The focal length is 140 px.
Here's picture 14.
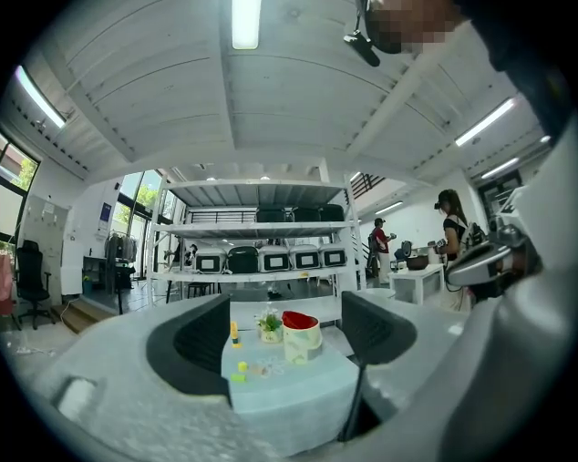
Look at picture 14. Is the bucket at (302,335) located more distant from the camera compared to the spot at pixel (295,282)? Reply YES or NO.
NO

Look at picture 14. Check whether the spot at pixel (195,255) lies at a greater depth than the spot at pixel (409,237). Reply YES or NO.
NO

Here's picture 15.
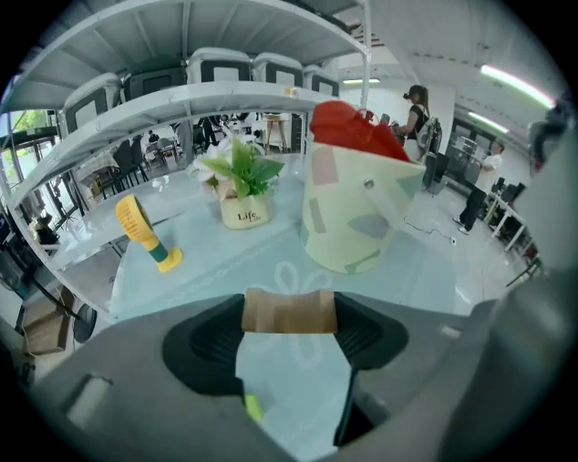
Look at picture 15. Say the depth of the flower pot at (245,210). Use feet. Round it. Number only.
1

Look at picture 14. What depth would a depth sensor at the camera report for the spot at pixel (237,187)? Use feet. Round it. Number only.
4

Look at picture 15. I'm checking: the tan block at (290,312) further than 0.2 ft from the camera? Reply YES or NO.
YES

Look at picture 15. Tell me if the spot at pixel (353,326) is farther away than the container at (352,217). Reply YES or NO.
NO

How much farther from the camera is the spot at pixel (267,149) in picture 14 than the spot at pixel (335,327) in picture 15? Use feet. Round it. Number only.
6

